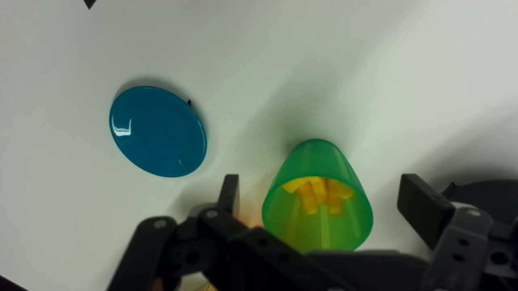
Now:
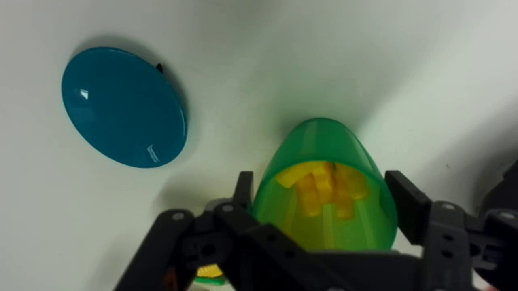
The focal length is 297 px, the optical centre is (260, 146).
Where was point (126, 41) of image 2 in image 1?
[163, 82]
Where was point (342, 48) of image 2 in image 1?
[327, 90]
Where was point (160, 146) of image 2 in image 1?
[183, 161]
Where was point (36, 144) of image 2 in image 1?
[79, 158]
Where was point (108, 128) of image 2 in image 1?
[143, 147]
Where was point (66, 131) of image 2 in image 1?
[106, 148]
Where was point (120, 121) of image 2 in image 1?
[153, 142]
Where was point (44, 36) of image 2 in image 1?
[97, 77]
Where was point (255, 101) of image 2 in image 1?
[262, 127]
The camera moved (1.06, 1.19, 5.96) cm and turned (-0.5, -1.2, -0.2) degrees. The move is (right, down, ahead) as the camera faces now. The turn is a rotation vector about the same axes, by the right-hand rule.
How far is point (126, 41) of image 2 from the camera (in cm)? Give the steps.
In image 1: (163, 82)
Lens distortion: small
Without the rotation = (163, 82) rotated by (0.5, 1.2, 0.2) degrees = (170, 79)
Shift in x = 170 - 126 = 44 px
Pixels from centre = 170 - 260 = -90 px
Depth = (focal length × move right - pixels from centre × move ahead) / shift = (297 × 1.06 - (-90) × 5.96) / 44 = (314.82 - (-536.4)) / 44 = 851.22 / 44 = 19.3 cm
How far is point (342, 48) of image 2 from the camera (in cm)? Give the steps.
In image 1: (327, 90)
Lens distortion: small
Without the rotation = (327, 90) rotated by (0.5, 1.2, 0.2) degrees = (334, 87)
Shift in y = 87 - 48 = 39 px
Pixels from centre = 87 - 146 = -59 px
Depth = (focal length × move down - pixels from centre × move ahead) / shift = (297 × 1.19 - (-59) × 5.96) / 39 = (353.43 - (-351.64)) / 39 = 705.07 / 39 = 18.1 cm
